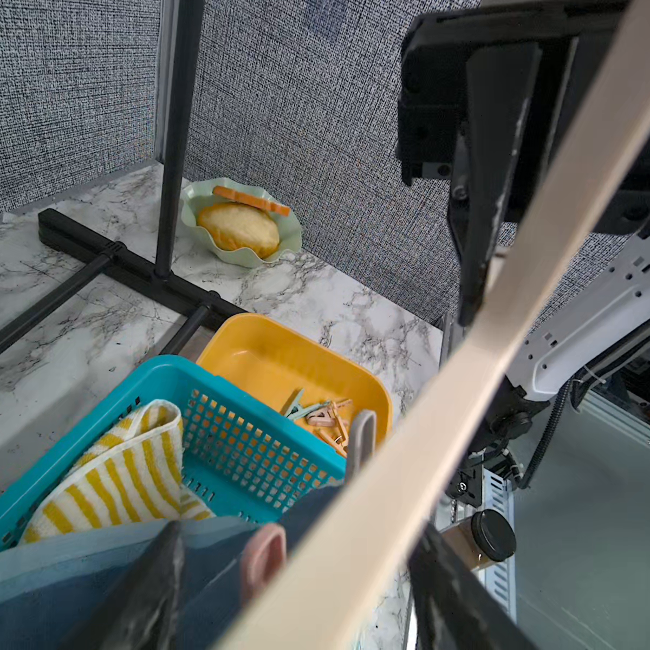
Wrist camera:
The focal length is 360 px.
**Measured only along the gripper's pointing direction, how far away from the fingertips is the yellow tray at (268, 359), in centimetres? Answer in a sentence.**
Measured along the approach axis, the fingertips are short of the yellow tray by 38.4 cm.

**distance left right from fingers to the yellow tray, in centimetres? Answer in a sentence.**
The left/right gap between the gripper fingers and the yellow tray measures 3.4 cm left.

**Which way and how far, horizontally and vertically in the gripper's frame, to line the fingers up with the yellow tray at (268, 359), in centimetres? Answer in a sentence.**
The in-plane displacement from the gripper axis to the yellow tray at (268, 359) amounts to 3.4 cm left and 18.1 cm down.

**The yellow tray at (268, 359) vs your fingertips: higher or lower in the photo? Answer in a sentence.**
In the photo, the yellow tray at (268, 359) appears higher than the fingertips.

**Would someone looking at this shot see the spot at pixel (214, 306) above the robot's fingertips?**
Yes.

